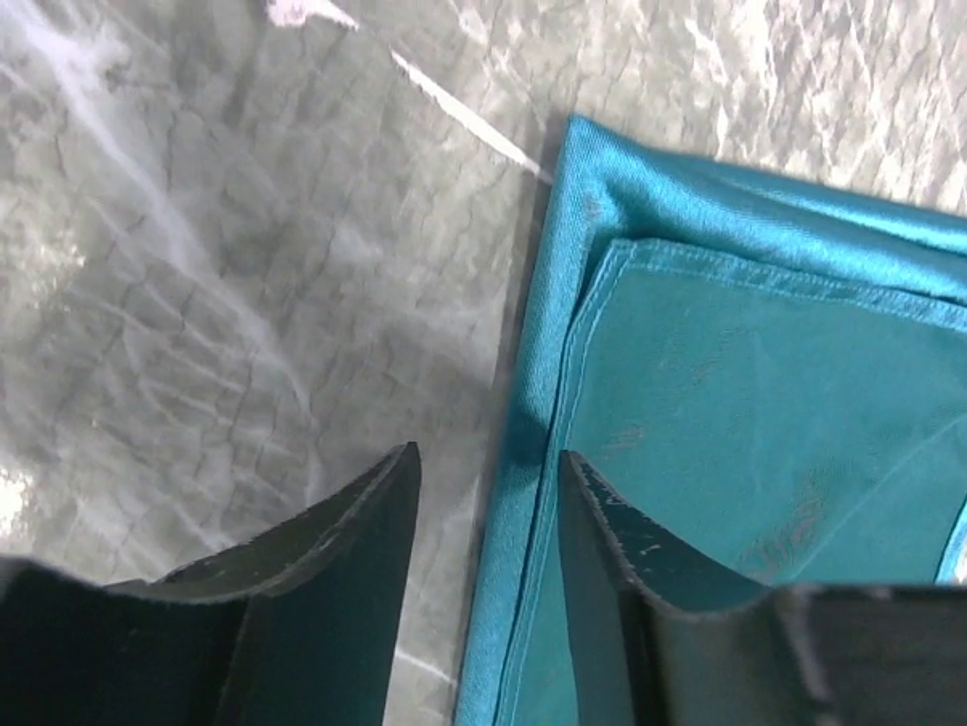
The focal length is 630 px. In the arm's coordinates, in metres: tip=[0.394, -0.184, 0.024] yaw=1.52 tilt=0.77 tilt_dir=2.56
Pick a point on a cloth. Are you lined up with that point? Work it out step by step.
Cloth: pixel (783, 360)
Spot straight below the gripper: (467, 448)
Error right in the picture ≈ 0.105 m
Error up in the picture ≈ 0.015 m
Picture right, in the arm's axes = (cos(yaw), sin(yaw)) = (cos(1.52), sin(1.52)) = (0.051, 0.999)
Picture up, in the arm's axes = (-sin(yaw), cos(yaw)) = (-0.999, 0.051)
Move = error right * picture right + error up * picture up = 0.105 * (0.051, 0.999) + 0.015 * (-0.999, 0.051) = (-0.010, 0.106) m
Goal = tip + move = (0.394, -0.184) + (-0.010, 0.106) = (0.384, -0.078) m
Length of the move = sqrt((-0.010)^2 + 0.106^2) = 0.106 m
Lined up (within 0.02 m)? 0.106 >= 0.02, so no
